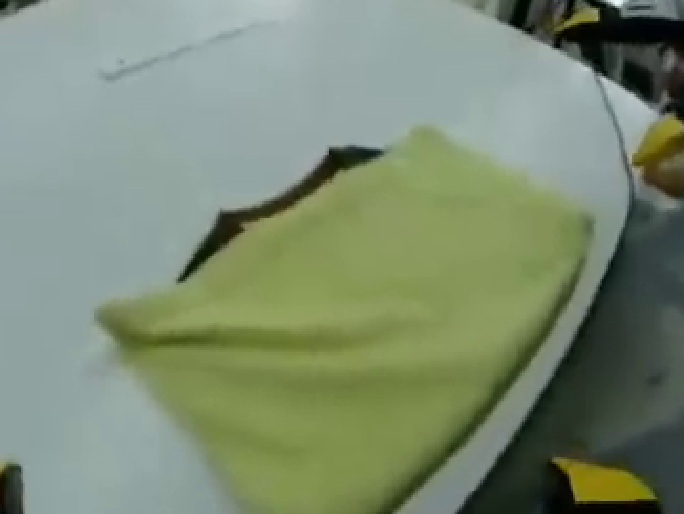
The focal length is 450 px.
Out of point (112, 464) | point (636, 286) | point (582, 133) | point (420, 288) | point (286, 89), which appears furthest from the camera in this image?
point (582, 133)

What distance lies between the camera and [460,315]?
0.988 feet

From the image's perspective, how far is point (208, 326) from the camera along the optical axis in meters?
0.260

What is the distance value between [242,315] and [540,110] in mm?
487

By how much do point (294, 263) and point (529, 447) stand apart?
204mm

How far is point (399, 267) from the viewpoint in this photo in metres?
0.322

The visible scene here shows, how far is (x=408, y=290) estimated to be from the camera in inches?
12.20

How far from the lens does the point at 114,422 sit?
0.716 ft

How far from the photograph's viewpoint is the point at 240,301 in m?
0.283

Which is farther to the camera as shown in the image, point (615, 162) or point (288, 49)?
point (288, 49)

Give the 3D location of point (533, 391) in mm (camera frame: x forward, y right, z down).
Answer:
(271, 131, 87)

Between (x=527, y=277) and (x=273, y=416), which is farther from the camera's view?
(x=527, y=277)

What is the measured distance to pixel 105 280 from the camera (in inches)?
11.08

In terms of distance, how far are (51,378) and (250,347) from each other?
13.1cm

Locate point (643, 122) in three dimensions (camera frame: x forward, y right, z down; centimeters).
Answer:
(60.8, 52.1, -23.2)

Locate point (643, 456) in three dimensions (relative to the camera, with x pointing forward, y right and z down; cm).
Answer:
(24.6, 22.7, 13.8)

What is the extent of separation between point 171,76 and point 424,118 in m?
0.303

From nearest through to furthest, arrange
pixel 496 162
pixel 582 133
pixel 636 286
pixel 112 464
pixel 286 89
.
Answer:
pixel 112 464, pixel 636 286, pixel 496 162, pixel 286 89, pixel 582 133

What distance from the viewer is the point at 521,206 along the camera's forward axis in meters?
0.391

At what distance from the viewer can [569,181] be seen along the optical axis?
0.436 meters

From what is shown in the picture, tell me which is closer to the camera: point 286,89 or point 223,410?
point 223,410

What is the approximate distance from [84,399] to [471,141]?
42.3 centimetres

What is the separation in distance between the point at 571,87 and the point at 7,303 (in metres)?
0.792
